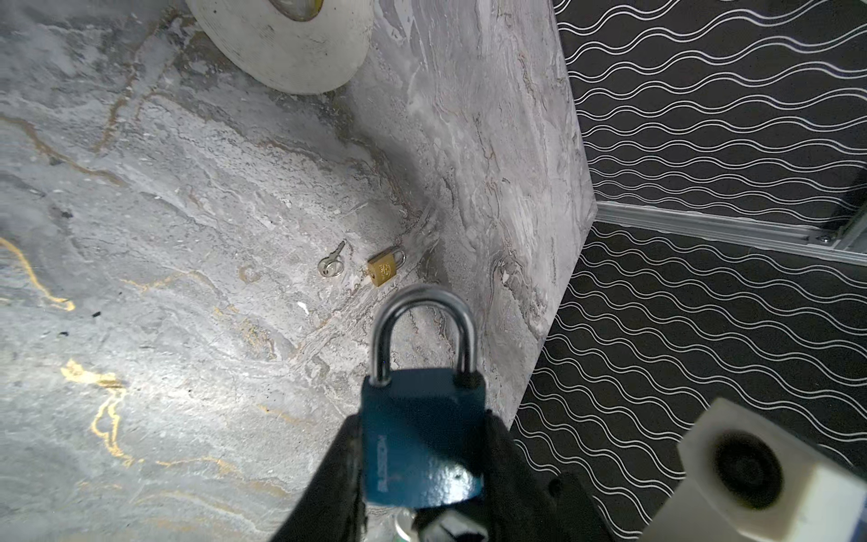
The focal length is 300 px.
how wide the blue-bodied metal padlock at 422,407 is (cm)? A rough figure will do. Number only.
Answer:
4
